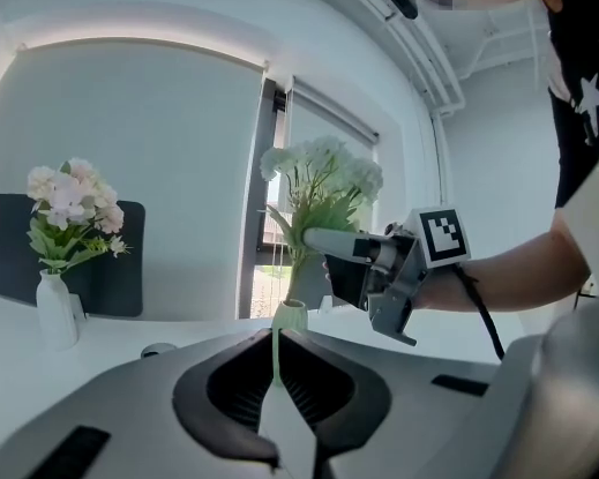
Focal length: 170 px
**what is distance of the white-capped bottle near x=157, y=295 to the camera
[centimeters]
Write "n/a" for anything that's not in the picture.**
n/a

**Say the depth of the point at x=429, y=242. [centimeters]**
14.8 cm

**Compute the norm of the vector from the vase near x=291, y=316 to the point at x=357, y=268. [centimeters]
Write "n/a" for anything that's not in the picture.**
10.4 cm

